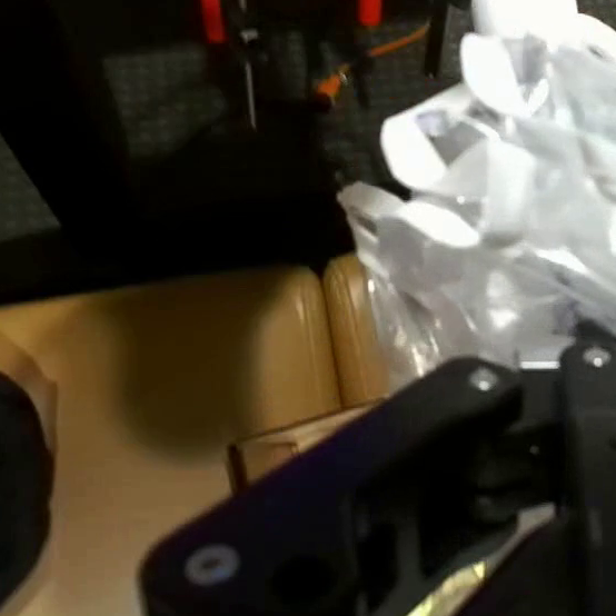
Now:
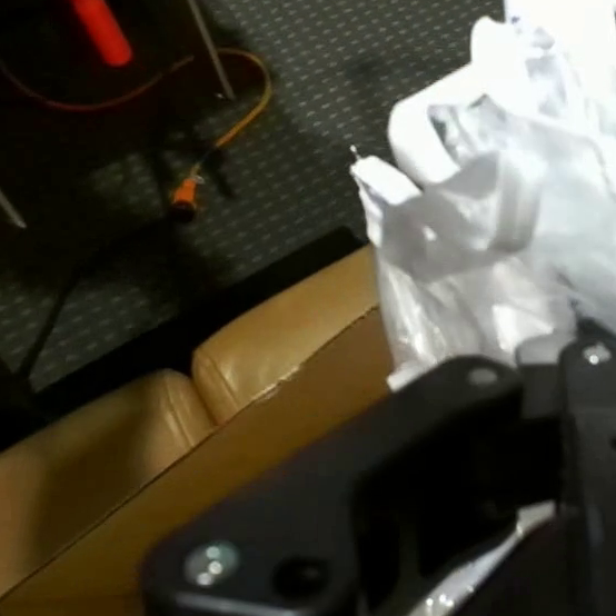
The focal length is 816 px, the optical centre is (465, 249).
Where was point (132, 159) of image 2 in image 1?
[293, 37]
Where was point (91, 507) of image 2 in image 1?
[225, 353]
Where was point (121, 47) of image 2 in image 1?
[375, 12]
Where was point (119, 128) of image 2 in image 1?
[291, 3]
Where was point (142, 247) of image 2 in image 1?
[277, 119]
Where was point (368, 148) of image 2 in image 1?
hidden
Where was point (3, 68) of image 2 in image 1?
out of view
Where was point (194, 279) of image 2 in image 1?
[309, 165]
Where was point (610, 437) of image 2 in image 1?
on the gripper
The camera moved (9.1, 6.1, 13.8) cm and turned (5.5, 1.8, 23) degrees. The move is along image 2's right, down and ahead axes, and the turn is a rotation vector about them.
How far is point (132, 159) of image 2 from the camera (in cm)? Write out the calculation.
Match in image 1: (293, 37)
Lens distortion: small
Corrected for the turn = (293, 37) rotated by (-5.5, -1.8, -23) degrees = (216, 203)
Parallax in x = 216 - 132 = 84 px
Pixels from centre = 216 - 465 = -249 px
Depth = (focal length * move right - pixels from centre * move ahead) / parallax = (816 * 9.1 - (-249) * 13.8) / 84 = (7425.6 - (-3436.2)) / 84 = 10861.8 / 84 = 129.3 cm
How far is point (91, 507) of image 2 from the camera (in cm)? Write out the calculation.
Match in image 1: (225, 353)
Lens distortion: small
Corrected for the turn = (225, 353) rotated by (-5.5, -1.8, -23) degrees = (269, 527)
Parallax in x = 269 - 91 = 178 px
Pixels from centre = 269 - 465 = -196 px
Depth = (focal length * move right - pixels from centre * move ahead) / parallax = (816 * 9.1 - (-196) * 13.8) / 178 = (7425.6 - (-2704.8)) / 178 = 10130.4 / 178 = 56.9 cm
